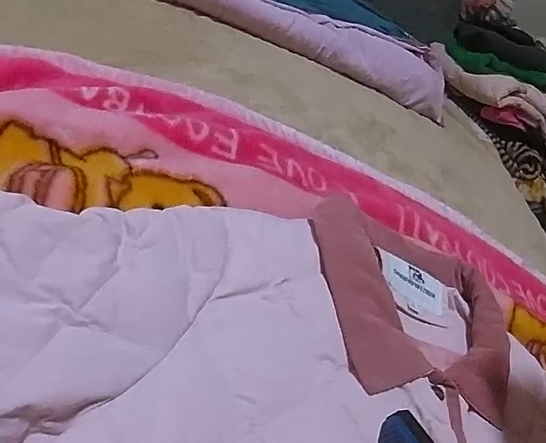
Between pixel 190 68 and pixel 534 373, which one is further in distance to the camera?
pixel 190 68

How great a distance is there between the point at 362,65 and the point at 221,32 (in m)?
0.360

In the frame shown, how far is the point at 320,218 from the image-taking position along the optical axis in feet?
1.307

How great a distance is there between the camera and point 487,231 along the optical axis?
785 mm

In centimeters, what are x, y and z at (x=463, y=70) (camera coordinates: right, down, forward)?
(74.1, -58.6, 165.6)

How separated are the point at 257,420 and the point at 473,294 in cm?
31.2

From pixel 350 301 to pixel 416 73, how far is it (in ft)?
3.207

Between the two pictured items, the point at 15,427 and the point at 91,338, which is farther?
the point at 91,338

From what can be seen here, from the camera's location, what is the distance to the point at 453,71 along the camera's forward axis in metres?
1.697

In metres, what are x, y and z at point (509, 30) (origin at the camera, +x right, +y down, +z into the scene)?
(0.973, -0.781, 1.632)

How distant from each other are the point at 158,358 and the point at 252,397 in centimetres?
5.8

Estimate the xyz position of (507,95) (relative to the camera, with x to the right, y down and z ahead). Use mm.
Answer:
(825, -451, 1473)

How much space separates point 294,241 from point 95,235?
0.158m

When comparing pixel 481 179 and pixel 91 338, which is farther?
pixel 481 179

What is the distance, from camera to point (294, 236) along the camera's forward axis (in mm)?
372

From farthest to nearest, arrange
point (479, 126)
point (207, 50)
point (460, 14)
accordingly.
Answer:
point (460, 14) → point (479, 126) → point (207, 50)

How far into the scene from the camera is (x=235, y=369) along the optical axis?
25.7 cm

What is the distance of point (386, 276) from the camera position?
1.364 ft

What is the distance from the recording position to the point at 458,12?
1.772 m

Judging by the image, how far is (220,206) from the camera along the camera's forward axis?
407 mm

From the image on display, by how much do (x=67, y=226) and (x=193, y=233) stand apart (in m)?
0.090

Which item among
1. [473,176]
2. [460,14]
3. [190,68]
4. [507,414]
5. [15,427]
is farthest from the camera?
[460,14]

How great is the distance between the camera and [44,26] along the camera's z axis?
61.8cm
